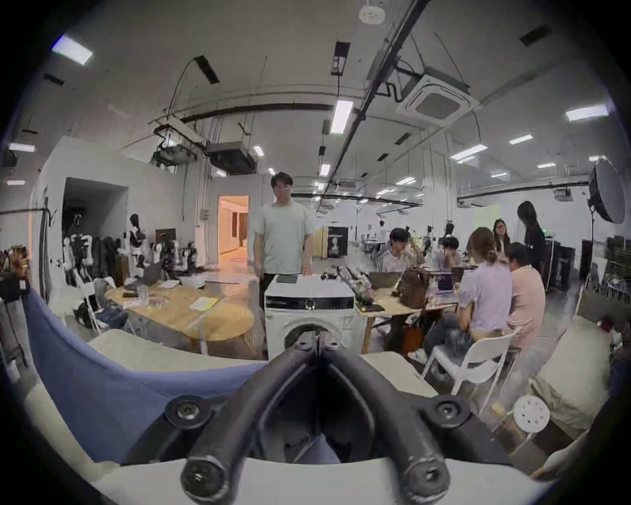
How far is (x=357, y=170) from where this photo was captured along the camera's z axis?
307.78 inches

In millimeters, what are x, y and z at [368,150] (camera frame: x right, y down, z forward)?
(2411, -4671, 7505)

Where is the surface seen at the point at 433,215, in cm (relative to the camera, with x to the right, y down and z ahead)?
(385.7, -123.0, 526.3)

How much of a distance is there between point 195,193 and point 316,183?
4.79 meters

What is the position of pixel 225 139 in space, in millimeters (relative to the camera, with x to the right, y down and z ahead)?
(-3195, -4040, 5365)

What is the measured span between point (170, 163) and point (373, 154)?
8.18m

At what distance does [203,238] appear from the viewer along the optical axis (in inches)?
211.91

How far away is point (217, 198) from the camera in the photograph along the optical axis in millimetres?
5549

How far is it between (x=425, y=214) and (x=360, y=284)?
18.791 feet

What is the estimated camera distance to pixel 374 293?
57.95 inches

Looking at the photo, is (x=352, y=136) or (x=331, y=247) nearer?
(x=352, y=136)

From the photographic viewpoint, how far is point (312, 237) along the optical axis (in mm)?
1813

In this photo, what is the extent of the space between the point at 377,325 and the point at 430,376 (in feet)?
3.80

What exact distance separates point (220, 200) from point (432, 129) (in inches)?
303.98

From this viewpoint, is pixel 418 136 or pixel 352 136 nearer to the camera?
pixel 352 136

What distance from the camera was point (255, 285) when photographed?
3.97m

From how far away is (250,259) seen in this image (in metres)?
5.98

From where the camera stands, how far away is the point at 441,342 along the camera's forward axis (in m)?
1.12

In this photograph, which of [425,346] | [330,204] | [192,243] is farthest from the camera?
[330,204]

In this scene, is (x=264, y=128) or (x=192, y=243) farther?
(x=264, y=128)

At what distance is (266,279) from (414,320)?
1.59 metres

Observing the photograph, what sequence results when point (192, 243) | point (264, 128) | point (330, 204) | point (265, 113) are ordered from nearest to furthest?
point (192, 243) → point (265, 113) → point (264, 128) → point (330, 204)

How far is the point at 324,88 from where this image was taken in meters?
2.99
